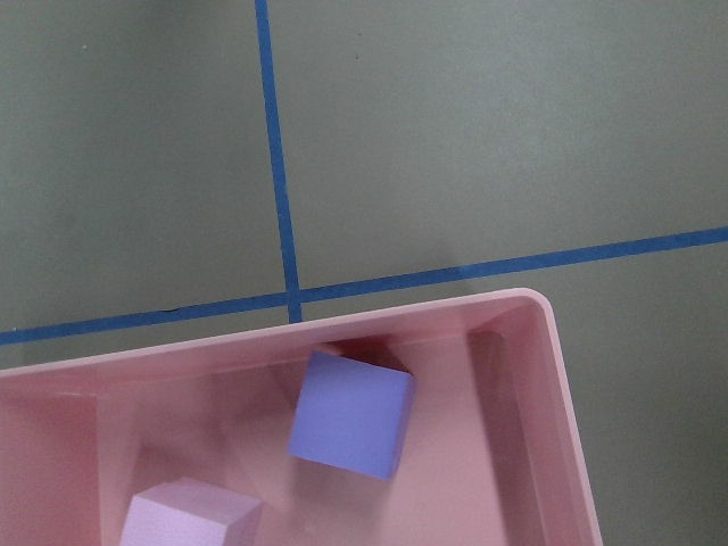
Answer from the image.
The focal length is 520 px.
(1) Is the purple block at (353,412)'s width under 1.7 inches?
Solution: nope
